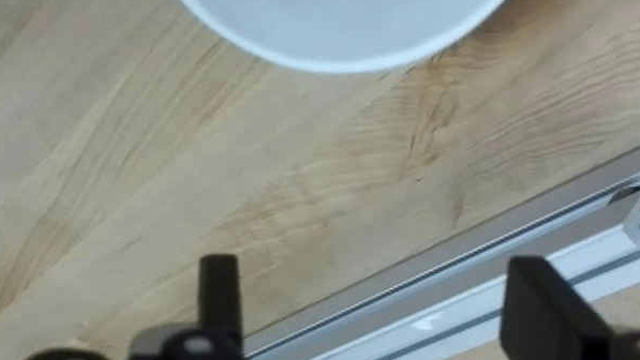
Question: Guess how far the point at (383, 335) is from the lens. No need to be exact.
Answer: I'd estimate 15 inches.

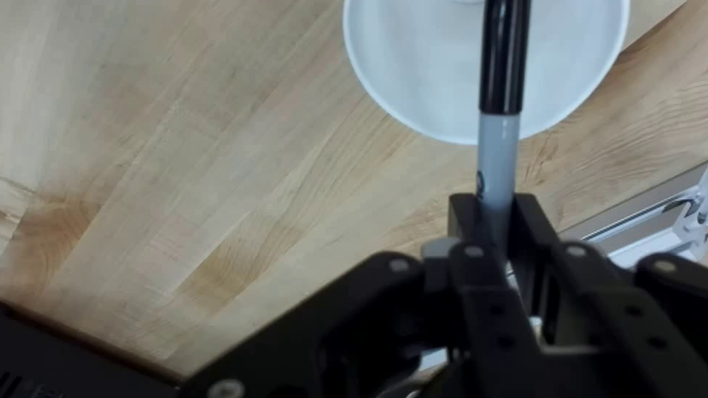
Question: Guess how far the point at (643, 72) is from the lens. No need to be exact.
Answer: I'd estimate 11 inches.

